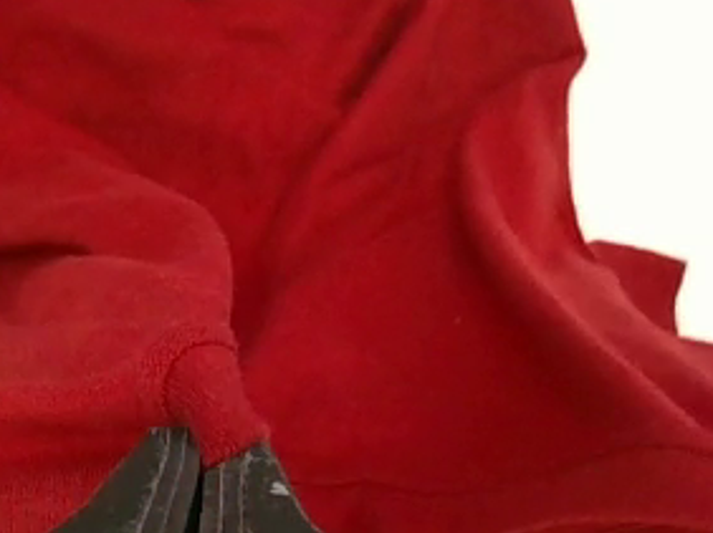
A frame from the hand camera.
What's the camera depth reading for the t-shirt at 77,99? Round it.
37 cm
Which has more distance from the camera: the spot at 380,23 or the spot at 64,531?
the spot at 380,23
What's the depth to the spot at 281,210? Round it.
40 cm
